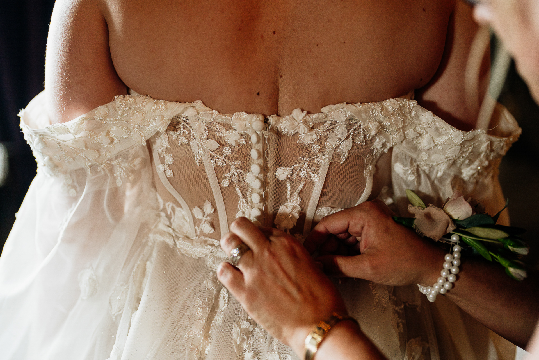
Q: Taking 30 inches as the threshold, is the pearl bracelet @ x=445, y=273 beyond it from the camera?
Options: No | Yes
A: No
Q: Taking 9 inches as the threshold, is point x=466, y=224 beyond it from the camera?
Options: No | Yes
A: Yes
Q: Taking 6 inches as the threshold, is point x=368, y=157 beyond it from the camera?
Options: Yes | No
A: Yes
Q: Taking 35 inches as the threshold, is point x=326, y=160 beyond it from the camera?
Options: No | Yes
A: No
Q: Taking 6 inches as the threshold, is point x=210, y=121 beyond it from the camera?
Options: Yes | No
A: Yes
